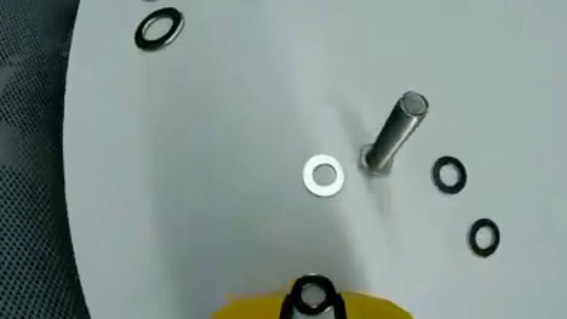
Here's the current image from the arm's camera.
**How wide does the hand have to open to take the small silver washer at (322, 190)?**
0.7 inches.

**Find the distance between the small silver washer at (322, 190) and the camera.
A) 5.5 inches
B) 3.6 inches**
A

